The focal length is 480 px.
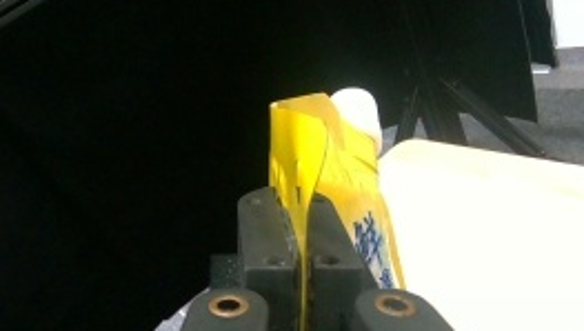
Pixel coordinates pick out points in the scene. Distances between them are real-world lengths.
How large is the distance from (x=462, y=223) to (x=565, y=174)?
0.100 m

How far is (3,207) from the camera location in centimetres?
100.9

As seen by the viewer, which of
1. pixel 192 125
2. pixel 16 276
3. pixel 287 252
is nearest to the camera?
pixel 287 252

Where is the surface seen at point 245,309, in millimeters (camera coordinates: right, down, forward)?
(-7, 21, 69)

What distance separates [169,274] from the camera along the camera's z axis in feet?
4.185

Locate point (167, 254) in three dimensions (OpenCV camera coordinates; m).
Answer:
(-0.335, 0.239, 1.260)

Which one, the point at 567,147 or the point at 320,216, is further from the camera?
the point at 567,147

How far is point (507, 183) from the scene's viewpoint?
474mm

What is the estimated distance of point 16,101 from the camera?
0.990m

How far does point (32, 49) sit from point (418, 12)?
0.959 m

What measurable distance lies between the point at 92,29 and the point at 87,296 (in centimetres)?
64.4

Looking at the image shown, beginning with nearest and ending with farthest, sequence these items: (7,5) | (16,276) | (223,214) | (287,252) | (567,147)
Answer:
(287,252) < (7,5) < (16,276) < (223,214) < (567,147)

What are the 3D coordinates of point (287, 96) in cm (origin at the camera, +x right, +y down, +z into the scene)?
(-1.7, -18.9, 136.7)

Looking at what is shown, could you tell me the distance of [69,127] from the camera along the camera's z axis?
1.064 m

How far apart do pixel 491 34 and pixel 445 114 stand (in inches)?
11.57

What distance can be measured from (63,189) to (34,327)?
346mm

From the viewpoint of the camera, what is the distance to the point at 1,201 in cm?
100.3

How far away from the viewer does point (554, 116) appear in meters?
1.610

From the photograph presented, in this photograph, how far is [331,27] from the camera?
54.85 inches

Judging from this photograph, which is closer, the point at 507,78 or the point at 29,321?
the point at 29,321

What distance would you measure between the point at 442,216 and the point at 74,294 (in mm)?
989

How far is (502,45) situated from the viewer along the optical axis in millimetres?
1256

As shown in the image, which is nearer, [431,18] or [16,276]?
[16,276]
